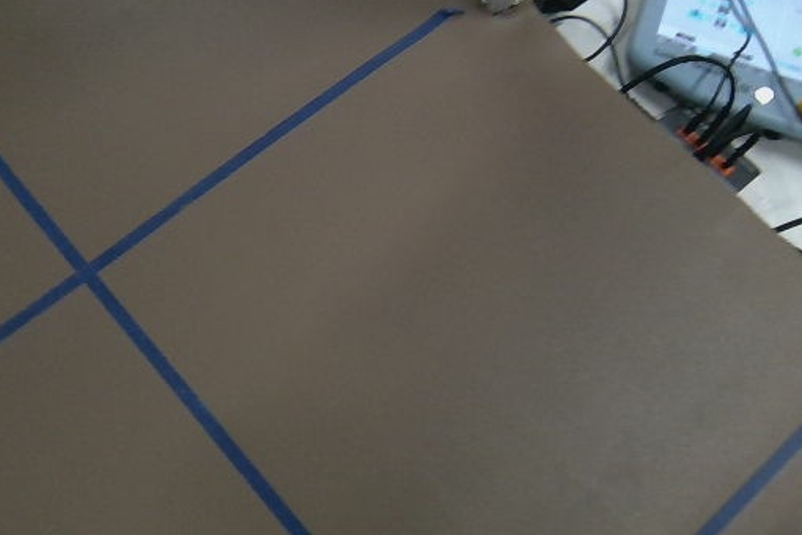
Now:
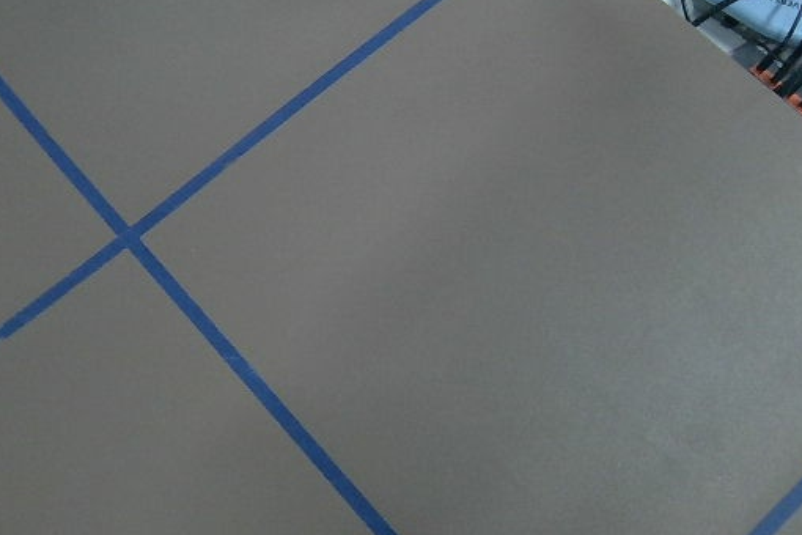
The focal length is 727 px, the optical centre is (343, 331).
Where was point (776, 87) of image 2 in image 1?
[699, 149]
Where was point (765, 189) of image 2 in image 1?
[684, 245]
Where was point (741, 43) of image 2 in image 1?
[671, 106]
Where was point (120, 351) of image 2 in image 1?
[74, 383]
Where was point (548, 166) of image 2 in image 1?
[486, 217]
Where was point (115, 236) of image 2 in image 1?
[73, 272]
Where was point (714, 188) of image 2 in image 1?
[638, 242]
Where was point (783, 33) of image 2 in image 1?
[708, 99]
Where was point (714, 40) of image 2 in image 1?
[644, 103]
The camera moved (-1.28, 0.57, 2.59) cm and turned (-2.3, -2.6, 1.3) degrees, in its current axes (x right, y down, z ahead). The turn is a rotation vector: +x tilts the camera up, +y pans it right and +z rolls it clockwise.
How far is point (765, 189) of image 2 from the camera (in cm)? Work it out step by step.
In image 1: (684, 245)
Lens distortion: small
Without the rotation = (684, 245) rotated by (2.3, 2.6, -1.3) degrees = (725, 205)
Shift in x = 725 - 765 = -40 px
Pixels from centre = 725 - 343 = 382 px
Depth = (focal length * move right - pixels from centre * move ahead) / shift = (727 * (-1.28) - 382 * 2.59) / (-40) = (-930.56 - 989.38) / (-40) = -1919.94 / (-40) = 48.0 cm
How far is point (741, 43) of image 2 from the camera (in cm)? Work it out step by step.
In image 1: (671, 106)
Lens distortion: small
Without the rotation = (671, 106) rotated by (2.3, 2.6, -1.3) degrees = (711, 60)
Shift in x = 711 - 741 = -30 px
Pixels from centre = 711 - 343 = 368 px
Depth = (focal length * move right - pixels from centre * move ahead) / shift = (727 * (-1.28) - 368 * 2.59) / (-30) = (-930.56 - 953.12) / (-30) = -1883.68 / (-30) = 62.8 cm
